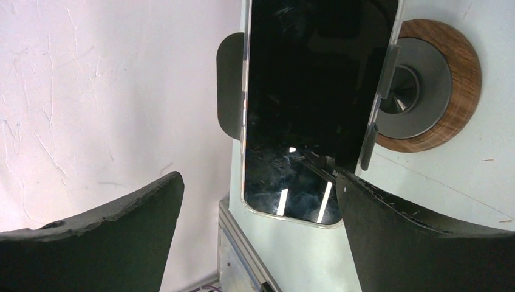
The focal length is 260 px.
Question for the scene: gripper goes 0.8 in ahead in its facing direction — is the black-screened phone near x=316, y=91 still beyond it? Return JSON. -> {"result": true}
